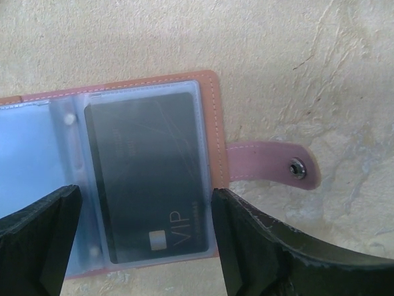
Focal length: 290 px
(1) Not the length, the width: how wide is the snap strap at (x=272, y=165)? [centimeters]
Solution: 2.2
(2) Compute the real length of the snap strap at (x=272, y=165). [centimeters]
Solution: 5.5
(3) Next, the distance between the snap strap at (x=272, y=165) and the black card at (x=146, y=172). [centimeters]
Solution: 7.2
